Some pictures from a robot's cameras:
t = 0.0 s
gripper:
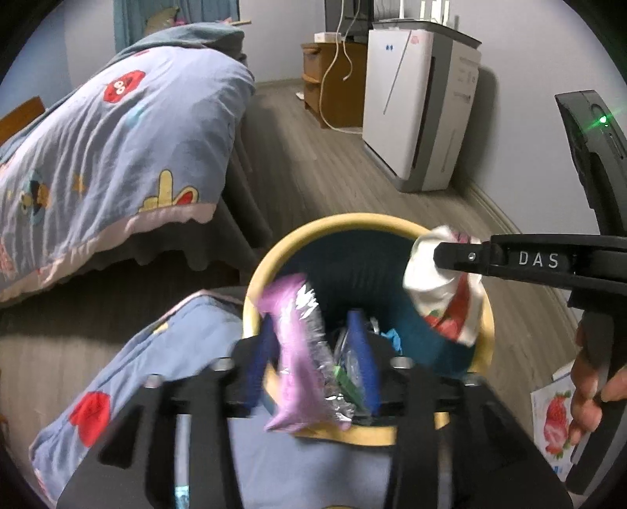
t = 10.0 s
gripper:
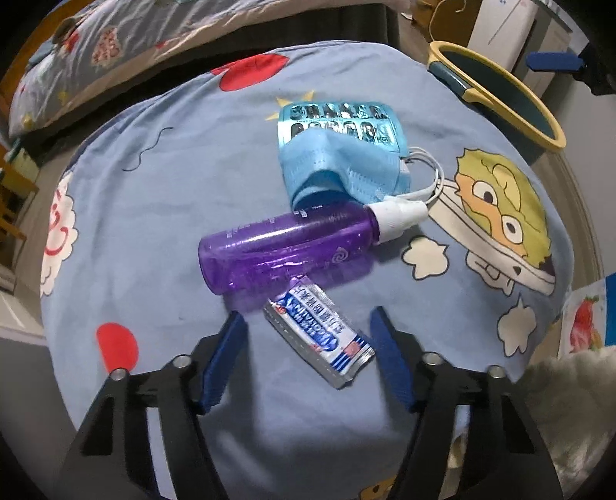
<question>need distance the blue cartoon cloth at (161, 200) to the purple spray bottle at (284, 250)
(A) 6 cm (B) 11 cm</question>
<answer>B</answer>
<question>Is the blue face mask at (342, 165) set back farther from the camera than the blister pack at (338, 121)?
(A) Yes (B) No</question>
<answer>B</answer>
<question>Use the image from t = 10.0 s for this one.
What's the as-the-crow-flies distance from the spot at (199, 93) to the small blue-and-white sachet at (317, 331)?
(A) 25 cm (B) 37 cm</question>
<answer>A</answer>
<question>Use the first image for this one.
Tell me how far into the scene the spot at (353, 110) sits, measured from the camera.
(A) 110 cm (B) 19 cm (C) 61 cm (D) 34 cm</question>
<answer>A</answer>
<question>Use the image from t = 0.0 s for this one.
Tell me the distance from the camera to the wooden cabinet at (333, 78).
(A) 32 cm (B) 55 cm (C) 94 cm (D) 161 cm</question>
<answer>C</answer>
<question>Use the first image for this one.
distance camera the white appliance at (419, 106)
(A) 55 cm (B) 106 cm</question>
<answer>A</answer>
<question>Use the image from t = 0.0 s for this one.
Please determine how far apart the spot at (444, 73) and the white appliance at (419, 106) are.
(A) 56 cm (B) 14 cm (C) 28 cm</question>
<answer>B</answer>
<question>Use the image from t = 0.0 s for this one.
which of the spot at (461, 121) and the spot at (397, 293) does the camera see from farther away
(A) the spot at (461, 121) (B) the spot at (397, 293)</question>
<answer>A</answer>
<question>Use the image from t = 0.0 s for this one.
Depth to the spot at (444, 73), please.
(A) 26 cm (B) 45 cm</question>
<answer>B</answer>
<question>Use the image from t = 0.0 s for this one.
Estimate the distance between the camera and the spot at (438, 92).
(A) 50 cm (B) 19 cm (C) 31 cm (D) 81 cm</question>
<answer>A</answer>
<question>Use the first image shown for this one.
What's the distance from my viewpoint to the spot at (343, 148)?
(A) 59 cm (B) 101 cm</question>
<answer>B</answer>
